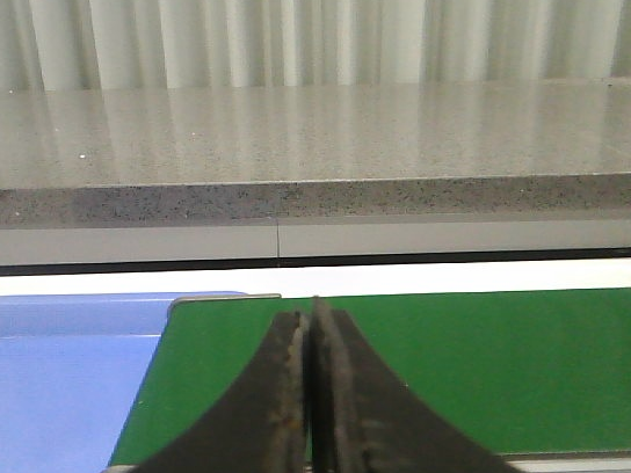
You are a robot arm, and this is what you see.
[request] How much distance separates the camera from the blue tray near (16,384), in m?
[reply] 0.429
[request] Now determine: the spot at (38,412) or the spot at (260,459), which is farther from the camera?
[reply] spot at (38,412)
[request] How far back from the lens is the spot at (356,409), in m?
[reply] 0.079
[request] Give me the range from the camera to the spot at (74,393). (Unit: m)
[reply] 0.418
